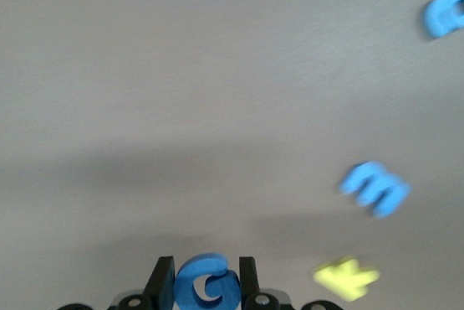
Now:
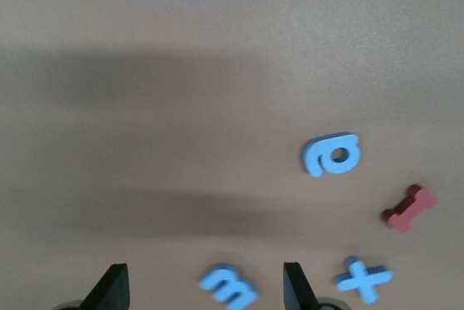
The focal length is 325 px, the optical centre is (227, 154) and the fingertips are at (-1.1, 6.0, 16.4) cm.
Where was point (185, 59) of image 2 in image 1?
out of view
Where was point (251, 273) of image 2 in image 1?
[398, 162]
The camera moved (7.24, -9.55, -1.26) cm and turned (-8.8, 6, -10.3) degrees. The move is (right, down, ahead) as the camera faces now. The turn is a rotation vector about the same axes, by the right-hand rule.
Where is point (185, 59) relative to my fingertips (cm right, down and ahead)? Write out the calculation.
Match in image 1: out of view, so can't triangulate
Estimated depth ≈ 19.3 cm
Right of the camera = (x − centre x) × depth ÷ focal length = (185 − 227) × 19.3 ÷ 325 = -2.5 cm
Down from the camera = (y − centre y) × depth ÷ focal length = (59 − 154) × 19.3 ÷ 325 = -5.6 cm
From the fingertips = (right, down, depth) − fingertips = (-2.5, -5.6, 19.3) − (-1.1, 6.0, 16.4) = (-1.4, -11.6, 2.9) cm
Between the fingers? no
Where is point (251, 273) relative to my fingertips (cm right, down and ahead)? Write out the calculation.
Match in image 1: (398, 162)
Lens distortion: small
Without the rotation = (398, 162) rotated by (8.8, -6, 10.3) degrees = (357, 139)
Shift in y = 139 − 273 = -134 px
Pixels from centre = 139 − 154 = -15 px
Depth = (focal length × move down − pixels from centre × move ahead) ÷ shift = (325 × (-9.55) − (-15) × (-1.26)) ÷ (-134) = (-3103.75 − 18.9) ÷ (-134) = -3122.65 ÷ (-134) = 23.3 cm
Right of the camera = (x − centre x) × depth ÷ focal length = (251 − 227) × 23.3 ÷ 325 = 1.7 cm
Down from the camera = (y − centre y) × depth ÷ focal length = (273 − 154) × 23.3 ÷ 325 = 8.5 cm
From the fingertips = (right, down, depth) − fingertips = (1.7, 8.5, 23.3) − (-1.1, 6.0, 16.4) = (2.8, 2.5, 6.9) cm
Between the fingers? no
